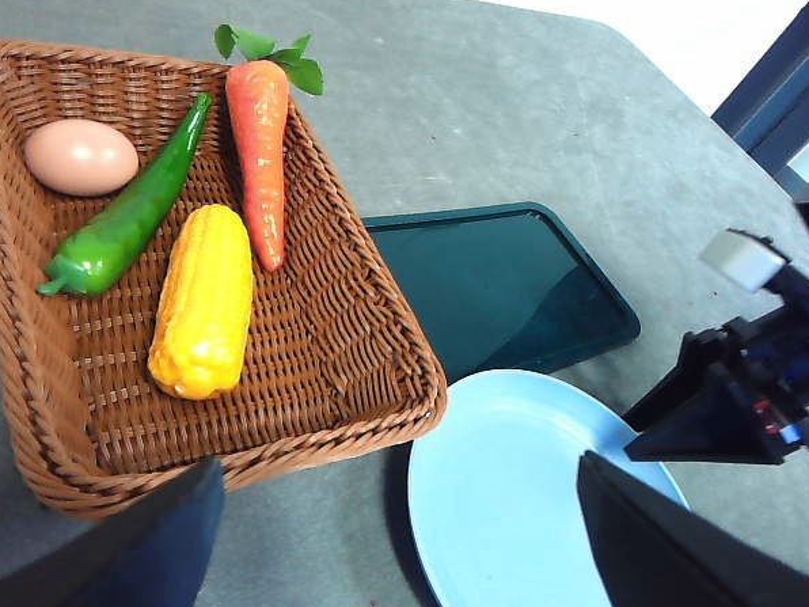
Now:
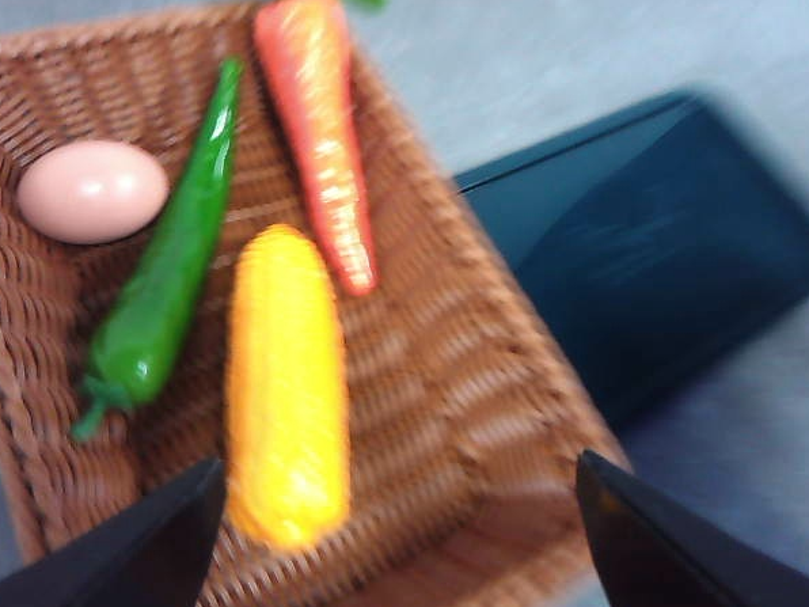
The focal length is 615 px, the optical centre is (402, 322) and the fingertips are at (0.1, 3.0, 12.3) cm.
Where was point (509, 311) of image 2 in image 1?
[378, 277]
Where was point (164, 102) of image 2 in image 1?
[145, 118]
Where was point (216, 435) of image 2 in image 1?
[141, 337]
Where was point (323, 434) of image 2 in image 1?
[232, 321]
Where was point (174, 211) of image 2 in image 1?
[141, 179]
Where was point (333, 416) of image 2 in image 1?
[240, 312]
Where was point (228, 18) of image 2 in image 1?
[207, 70]
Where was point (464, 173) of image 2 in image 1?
[366, 218]
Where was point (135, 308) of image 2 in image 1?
[100, 226]
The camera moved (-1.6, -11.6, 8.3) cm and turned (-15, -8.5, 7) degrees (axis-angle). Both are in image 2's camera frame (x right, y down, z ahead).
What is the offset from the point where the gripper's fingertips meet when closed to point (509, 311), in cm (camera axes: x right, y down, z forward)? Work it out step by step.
Same point in image 1: (378, 277)
Lens distortion: small
Without the rotation = (378, 277) rotated by (15, 8.5, -7) degrees = (455, 105)
Disparity in y = 105 − 311 = -206 px
Pixels from centre = 105 − 322 = -217 px
Depth = (focal length × move down − pixels from centre × move ahead) / disparity = (615 × (-11.6) − (-217) × 8.3) / (-206) = (-7134 − (-1801.1)) / (-206) = -5332.9 / (-206) = 25.9 cm
Right of the camera = (x − centre x) × depth / focal length = (509 − 402) × 25.9 / 615 = 4.5 cm
Down from the camera = (y − centre y) × depth / focal length = (311 − 322) × 25.9 / 615 = -0.5 cm
Offset = (right, down, depth) − fingertips = (4.5, -0.5, 25.9) − (0.1, 3.0, 12.3) = (4.4, -3.5, 13.6) cm
Between the fingers? no
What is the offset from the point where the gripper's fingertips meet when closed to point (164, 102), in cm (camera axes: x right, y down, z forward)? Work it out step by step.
Same point in image 1: (145, 118)
Lens distortion: small
Without the rotation = (145, 118) rotated by (15, 8.5, -7) degrees = (188, -33)
Disparity in y = -33 − 102 = -135 px
Pixels from centre = -33 − 322 = -355 px
Depth = (focal length × move down − pixels from centre × move ahead) / disparity = (615 × (-11.6) − (-355) × 8.3) / (-135) = (-7134 − (-2946.5)) / (-135) = -4187.5 / (-135) = 31.0 cm
Right of the camera = (x − centre x) × depth / focal length = (164 − 402) × 31.0 / 615 = -12.0 cm
Down from the camera = (y − centre y) × depth / focal length = (102 − 322) × 31.0 / 615 = -11.1 cm
Offset = (right, down, depth) − fingertips = (-12.0, -11.1, 31.0) − (0.1, 3.0, 12.3) = (-12.1, -14.1, 18.7) cm
Between the fingers? no
